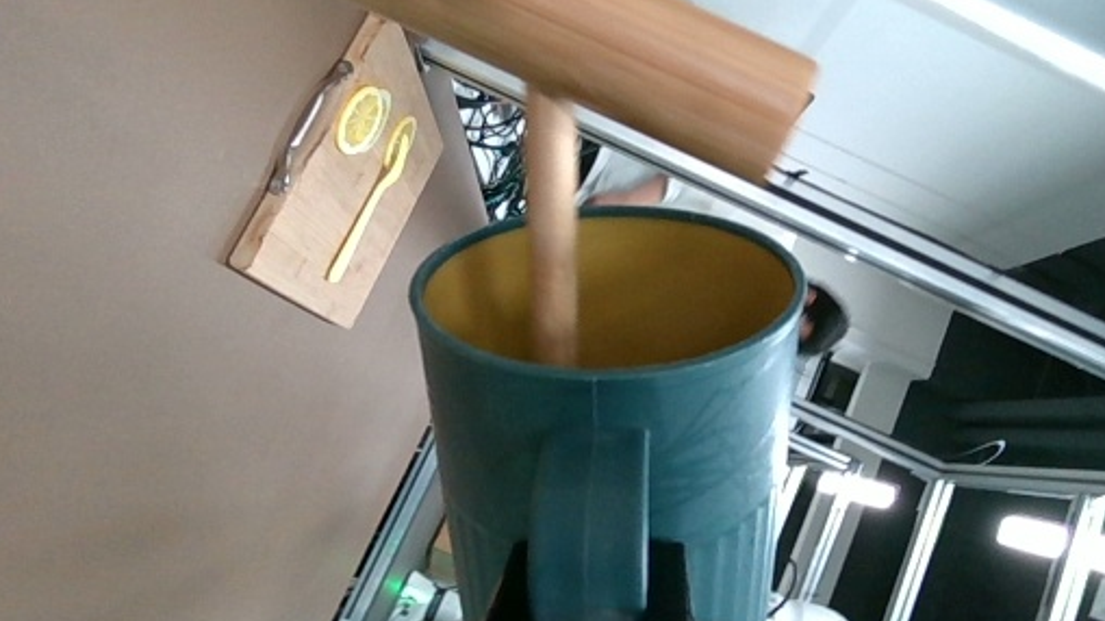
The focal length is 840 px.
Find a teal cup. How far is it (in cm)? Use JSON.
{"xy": [611, 454], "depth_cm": 13.5}
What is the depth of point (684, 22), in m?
0.141
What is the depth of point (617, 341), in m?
0.215
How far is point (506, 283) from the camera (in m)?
0.197
